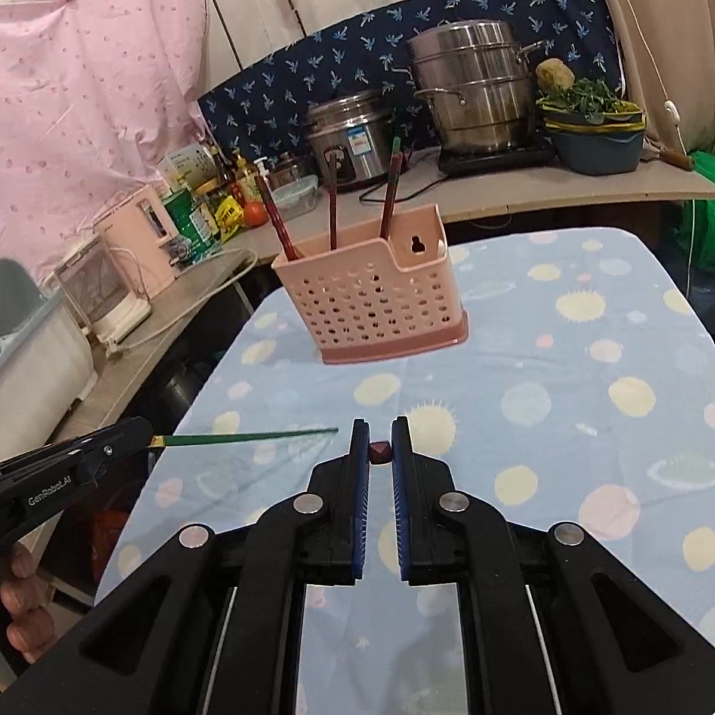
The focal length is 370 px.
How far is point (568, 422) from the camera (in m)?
0.284
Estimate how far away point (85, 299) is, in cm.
68.1
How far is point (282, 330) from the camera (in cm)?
57.4
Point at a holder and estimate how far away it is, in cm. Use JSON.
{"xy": [374, 304], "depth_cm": 39.4}
